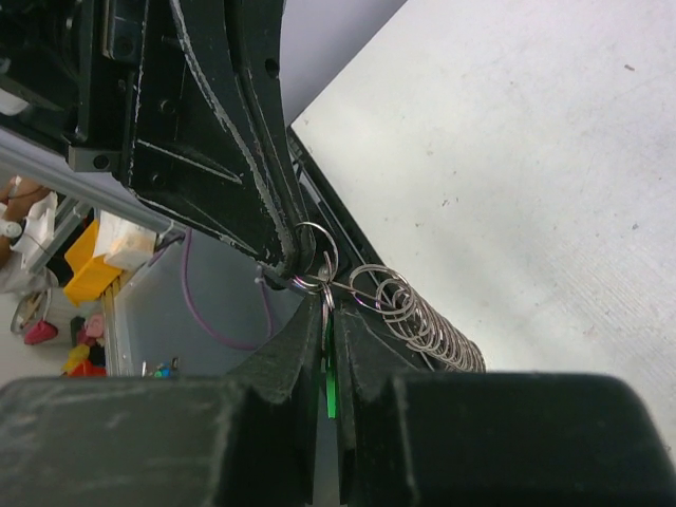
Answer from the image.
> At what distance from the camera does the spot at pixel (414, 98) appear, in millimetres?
613
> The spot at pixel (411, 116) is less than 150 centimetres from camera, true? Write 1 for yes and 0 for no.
1
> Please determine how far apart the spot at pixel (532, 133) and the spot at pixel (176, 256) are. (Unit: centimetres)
68.4
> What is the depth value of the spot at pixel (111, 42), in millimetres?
145
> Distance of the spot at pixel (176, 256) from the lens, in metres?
0.852
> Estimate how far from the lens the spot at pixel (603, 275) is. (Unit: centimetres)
38.8
